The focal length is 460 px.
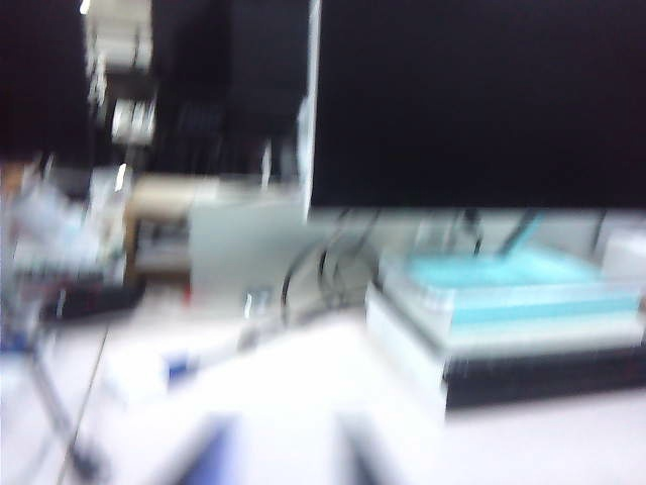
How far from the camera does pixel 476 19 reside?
1.430 ft

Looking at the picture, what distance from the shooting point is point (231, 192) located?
60.9 cm

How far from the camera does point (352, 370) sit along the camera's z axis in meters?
0.490

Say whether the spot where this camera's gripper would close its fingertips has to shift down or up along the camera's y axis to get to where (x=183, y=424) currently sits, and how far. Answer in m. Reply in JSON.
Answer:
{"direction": "down", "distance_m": 0.116}

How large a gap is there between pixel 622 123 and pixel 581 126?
59 mm

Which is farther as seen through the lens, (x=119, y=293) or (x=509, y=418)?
(x=119, y=293)

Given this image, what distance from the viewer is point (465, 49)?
1.448 feet

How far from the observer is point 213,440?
37.7 centimetres

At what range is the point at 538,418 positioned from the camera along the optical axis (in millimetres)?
437

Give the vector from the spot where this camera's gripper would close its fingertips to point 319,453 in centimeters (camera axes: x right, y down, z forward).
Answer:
(-0.1, 13.1, 27.7)

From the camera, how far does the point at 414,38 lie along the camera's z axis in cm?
42.3

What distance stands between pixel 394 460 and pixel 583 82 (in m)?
0.432

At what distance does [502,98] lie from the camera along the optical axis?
1.548 feet

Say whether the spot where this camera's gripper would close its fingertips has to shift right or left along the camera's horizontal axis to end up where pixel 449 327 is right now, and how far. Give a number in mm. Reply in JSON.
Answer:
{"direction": "right", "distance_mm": 126}

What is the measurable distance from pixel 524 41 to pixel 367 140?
18.8 cm

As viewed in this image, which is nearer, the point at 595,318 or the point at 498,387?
the point at 498,387

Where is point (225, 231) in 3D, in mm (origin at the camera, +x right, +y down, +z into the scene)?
(-133, -15, 574)

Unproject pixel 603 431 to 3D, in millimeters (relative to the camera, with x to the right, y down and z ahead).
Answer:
(251, 174, 424)

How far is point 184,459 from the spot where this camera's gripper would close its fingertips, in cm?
30.8

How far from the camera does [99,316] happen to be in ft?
1.760

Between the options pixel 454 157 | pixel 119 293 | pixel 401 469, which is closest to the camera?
pixel 401 469

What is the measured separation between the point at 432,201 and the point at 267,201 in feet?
0.673

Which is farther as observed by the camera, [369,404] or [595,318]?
[595,318]

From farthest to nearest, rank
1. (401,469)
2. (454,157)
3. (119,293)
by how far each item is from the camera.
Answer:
(119,293)
(454,157)
(401,469)

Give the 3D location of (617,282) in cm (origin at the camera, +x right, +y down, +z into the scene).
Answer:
(33.1, 4.5, 53.4)

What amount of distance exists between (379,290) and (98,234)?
0.381 m

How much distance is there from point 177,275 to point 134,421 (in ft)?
0.875
